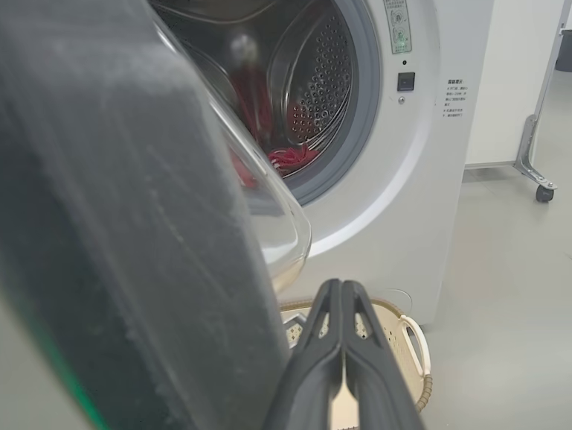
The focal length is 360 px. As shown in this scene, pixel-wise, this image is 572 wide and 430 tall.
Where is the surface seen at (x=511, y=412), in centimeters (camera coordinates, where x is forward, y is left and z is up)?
(53.5, -37.8, -33.2)

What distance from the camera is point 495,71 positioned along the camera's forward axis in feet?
3.091

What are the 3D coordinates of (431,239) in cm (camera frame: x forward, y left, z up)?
(51.3, -21.4, -3.5)

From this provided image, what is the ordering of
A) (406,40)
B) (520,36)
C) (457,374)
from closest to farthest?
(406,40), (457,374), (520,36)

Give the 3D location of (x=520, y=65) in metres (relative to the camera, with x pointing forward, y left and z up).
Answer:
(0.929, -0.629, 0.407)

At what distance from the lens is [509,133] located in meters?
1.042

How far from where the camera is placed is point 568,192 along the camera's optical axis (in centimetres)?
103.9

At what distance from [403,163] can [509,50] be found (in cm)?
72.9

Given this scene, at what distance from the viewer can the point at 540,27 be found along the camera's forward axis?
2.874ft

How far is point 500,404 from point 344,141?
51.9cm

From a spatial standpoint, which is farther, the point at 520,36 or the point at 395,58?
the point at 520,36

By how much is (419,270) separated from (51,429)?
21.83 inches

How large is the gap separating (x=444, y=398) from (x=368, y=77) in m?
0.518

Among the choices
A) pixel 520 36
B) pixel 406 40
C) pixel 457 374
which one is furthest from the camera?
pixel 520 36

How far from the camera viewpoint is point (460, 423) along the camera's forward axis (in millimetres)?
523

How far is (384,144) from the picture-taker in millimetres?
446

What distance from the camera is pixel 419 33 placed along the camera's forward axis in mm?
386

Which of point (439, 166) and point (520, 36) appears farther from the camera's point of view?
point (520, 36)

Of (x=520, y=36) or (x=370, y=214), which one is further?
(x=520, y=36)

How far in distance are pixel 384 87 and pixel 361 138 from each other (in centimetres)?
6.1

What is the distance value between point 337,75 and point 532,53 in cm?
78.3

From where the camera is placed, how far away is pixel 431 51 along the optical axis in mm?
391

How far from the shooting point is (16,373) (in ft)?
1.777
